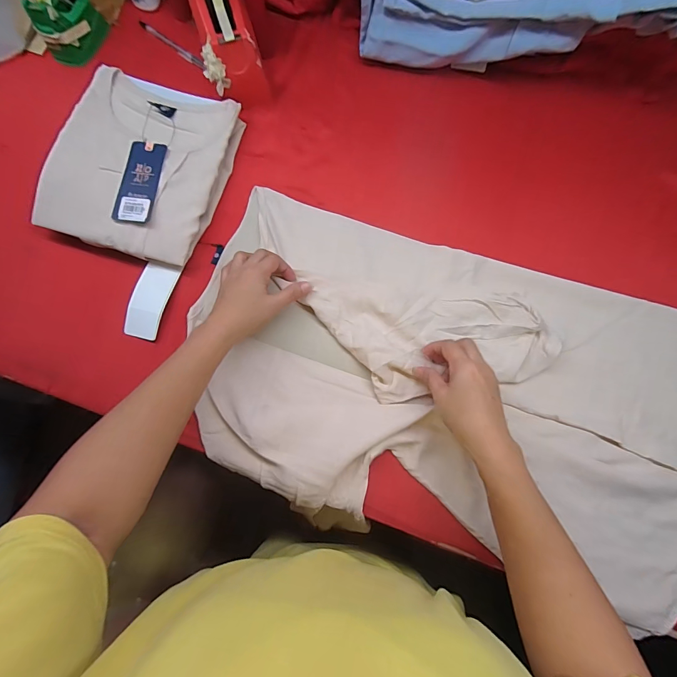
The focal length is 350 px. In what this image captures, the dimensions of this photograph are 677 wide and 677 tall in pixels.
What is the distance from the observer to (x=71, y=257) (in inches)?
19.36

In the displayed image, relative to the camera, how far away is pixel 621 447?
0.417 meters

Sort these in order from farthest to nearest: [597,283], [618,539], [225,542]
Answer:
[225,542], [597,283], [618,539]

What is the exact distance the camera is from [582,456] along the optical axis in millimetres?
423

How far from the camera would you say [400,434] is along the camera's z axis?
0.411 meters

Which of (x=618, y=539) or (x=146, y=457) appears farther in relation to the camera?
(x=618, y=539)

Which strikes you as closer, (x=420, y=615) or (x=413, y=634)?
(x=413, y=634)

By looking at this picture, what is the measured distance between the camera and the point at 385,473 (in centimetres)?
42.4

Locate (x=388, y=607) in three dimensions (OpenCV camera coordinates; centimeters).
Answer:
(3.6, 19.2, 25.2)

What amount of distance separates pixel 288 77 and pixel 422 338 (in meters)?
0.460

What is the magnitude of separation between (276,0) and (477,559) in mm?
829

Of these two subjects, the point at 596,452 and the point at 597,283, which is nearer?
the point at 596,452

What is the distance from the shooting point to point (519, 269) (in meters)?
0.470

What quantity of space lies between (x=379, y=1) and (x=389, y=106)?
0.121m

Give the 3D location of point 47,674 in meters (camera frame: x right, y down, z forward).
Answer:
(-0.157, 0.181, 0.190)

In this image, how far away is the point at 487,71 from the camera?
548 millimetres

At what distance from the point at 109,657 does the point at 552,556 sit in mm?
328

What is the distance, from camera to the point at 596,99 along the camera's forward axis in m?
0.526

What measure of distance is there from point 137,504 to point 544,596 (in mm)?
351

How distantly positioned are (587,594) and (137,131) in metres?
0.720

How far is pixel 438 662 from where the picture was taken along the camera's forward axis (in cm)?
20.8

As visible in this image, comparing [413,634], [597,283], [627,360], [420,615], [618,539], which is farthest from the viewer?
[597,283]

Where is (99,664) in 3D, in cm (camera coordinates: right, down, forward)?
(-13.8, 18.8, 20.3)
